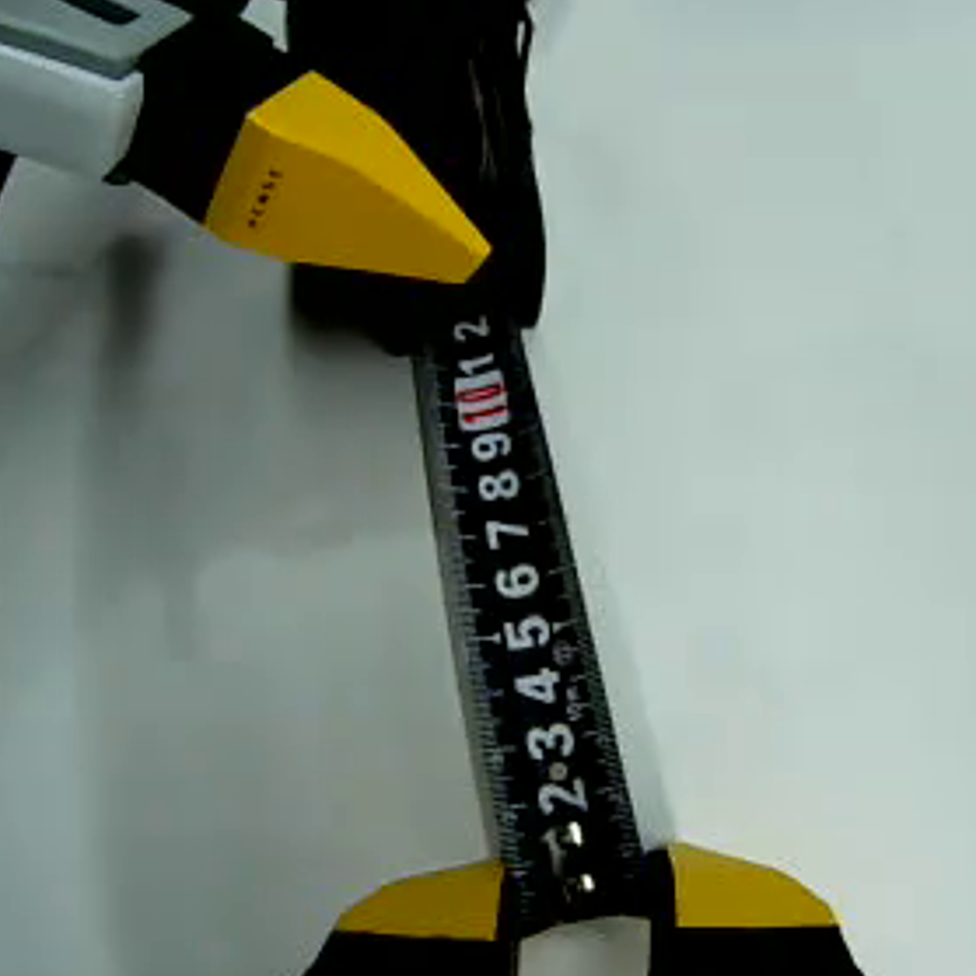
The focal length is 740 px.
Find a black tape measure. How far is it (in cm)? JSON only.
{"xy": [533, 697], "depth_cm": 11.8}
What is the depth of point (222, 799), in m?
0.14
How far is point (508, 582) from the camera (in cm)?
12.5
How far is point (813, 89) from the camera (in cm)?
20.1
